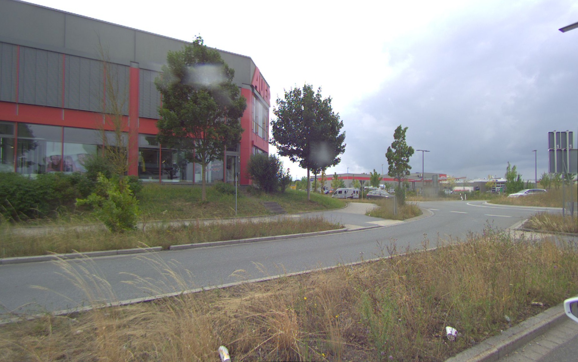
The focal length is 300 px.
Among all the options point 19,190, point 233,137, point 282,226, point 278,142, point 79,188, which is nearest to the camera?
point 282,226

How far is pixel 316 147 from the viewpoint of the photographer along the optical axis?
19.8 meters

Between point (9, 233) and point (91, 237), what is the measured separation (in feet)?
9.05

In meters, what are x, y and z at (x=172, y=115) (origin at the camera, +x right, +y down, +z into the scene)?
(-6.05, -3.28, 15.05)

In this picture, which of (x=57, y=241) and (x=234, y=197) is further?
(x=234, y=197)

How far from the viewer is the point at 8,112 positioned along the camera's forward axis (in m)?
17.6

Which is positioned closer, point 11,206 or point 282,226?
point 282,226

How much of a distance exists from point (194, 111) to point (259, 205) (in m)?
6.16

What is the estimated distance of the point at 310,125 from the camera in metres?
19.2

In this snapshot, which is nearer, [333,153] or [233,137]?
[233,137]

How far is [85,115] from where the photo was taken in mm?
19745

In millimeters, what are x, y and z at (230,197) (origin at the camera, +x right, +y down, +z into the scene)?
(-3831, 873, 18759)

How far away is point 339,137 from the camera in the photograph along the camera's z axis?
67.2 ft

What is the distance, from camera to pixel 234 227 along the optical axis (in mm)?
10603

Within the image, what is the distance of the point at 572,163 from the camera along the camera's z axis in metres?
11.4

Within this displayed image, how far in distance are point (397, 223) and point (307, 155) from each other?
990 centimetres

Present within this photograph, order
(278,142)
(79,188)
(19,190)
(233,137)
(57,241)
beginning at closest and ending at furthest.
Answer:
(57,241), (19,190), (79,188), (233,137), (278,142)

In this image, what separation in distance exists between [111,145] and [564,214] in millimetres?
16257

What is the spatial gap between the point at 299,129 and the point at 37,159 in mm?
18197

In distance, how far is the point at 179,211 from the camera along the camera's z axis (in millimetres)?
15008

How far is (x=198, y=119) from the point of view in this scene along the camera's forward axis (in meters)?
15.2

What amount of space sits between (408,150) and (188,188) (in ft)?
53.7

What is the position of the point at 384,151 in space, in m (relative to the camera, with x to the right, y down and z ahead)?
(7.30, -2.40, 23.21)
